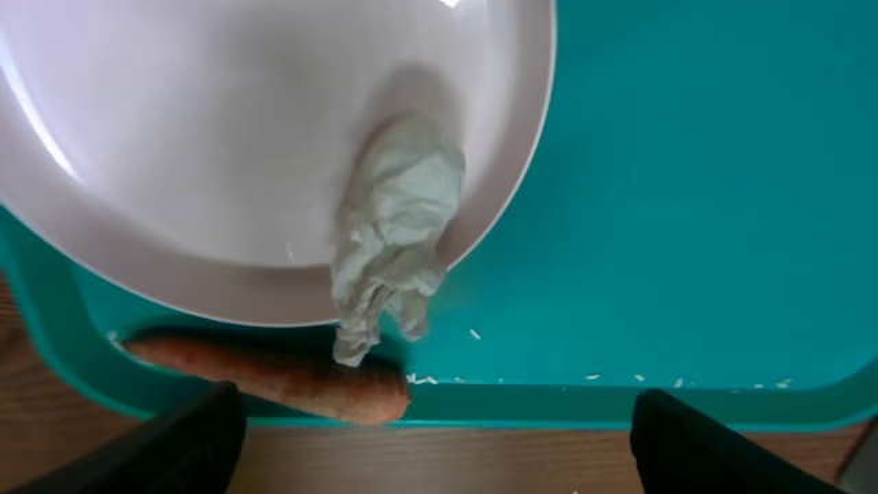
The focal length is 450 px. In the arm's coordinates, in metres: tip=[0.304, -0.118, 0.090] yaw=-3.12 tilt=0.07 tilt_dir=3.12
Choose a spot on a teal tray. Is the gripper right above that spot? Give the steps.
Teal tray: pixel (672, 265)
Going straight down, the gripper lands at: (424, 269)
Gap right in the picture ~ 0.112 m
Gap up in the picture ~ -0.022 m
Picture right, in the arm's axes = (cos(yaw), sin(yaw)) = (cos(-3.12), sin(-3.12)) = (-1.000, -0.022)
Picture up, in the arm's axes = (-sin(yaw), cos(yaw)) = (0.022, -1.000)
Move = gap right * picture right + gap up * picture up = 0.112 * (-1.000, -0.022) + (-0.022) * (0.022, -1.000) = (-0.112, 0.020) m
New position = tip + move = (0.304, -0.118) + (-0.112, 0.020) = (0.192, -0.098) m
Length of the move = sqrt((-0.112)**2 + 0.020**2) = 0.114 m
Lined up (within 0.02 m)? 0.114 >= 0.02, so no
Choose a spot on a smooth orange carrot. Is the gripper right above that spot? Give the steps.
Smooth orange carrot: pixel (358, 395)
Going straight down, the gripper lands at: (424, 269)
Gap right in the picture ~ -0.030 m
Gap up in the picture ~ -0.070 m
Picture right, in the arm's axes = (cos(yaw), sin(yaw)) = (cos(-3.12), sin(-3.12)) = (-1.000, -0.022)
Picture up, in the arm's axes = (-sin(yaw), cos(yaw)) = (0.022, -1.000)
Move = gap right * picture right + gap up * picture up = -0.030 * (-1.000, -0.022) + (-0.070) * (0.022, -1.000) = (0.028, 0.071) m
New position = tip + move = (0.304, -0.118) + (0.028, 0.071) = (0.332, -0.047) m
Length of the move = sqrt(0.028**2 + 0.071**2) = 0.076 m
Lined up (within 0.02 m)? 0.076 >= 0.02, so no
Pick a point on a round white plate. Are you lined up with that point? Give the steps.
Round white plate: pixel (194, 109)
Going straight down, the gripper lands at: (424, 269)
Gap right in the picture ~ -0.078 m
Gap up in the picture ~ 0.047 m
Picture right, in the arm's axes = (cos(yaw), sin(yaw)) = (cos(-3.12), sin(-3.12)) = (-1.000, -0.022)
Picture up, in the arm's axes = (-sin(yaw), cos(yaw)) = (0.022, -1.000)
Move = gap right * picture right + gap up * picture up = -0.078 * (-1.000, -0.022) + 0.047 * (0.022, -1.000) = (0.079, -0.045) m
New position = tip + move = (0.304, -0.118) + (0.079, -0.045) = (0.383, -0.163) m
Length of the move = sqrt(0.079**2 + (-0.045)**2) = 0.091 m
Lined up (within 0.02 m)? 0.091 >= 0.02, so no
